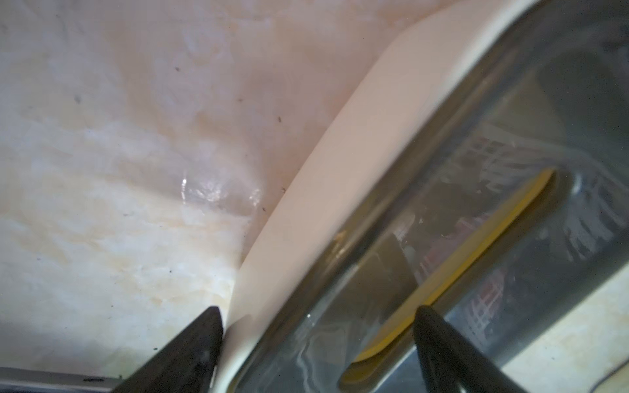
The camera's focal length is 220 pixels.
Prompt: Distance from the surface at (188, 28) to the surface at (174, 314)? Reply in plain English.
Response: A straight line from the surface at (174, 314) to the surface at (188, 28) would be 16.7 centimeters long.

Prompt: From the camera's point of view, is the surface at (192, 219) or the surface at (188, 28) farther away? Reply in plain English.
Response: Of the two, the surface at (188, 28) and the surface at (192, 219), the farther is the surface at (192, 219).

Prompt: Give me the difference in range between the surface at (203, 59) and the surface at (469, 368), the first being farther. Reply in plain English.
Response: Behind the surface at (469, 368), at a greater camera distance, sits the surface at (203, 59), by 4.4 centimeters.

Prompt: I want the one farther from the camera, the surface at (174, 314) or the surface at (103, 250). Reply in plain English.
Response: Of the two, the surface at (174, 314) and the surface at (103, 250), the farther is the surface at (174, 314).

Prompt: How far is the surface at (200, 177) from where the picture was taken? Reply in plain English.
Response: The surface at (200, 177) lies at roughly 12.5 centimeters from the camera.

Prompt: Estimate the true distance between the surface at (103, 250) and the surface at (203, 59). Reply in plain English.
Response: The vector from the surface at (103, 250) to the surface at (203, 59) has a length of 12.0 centimeters.

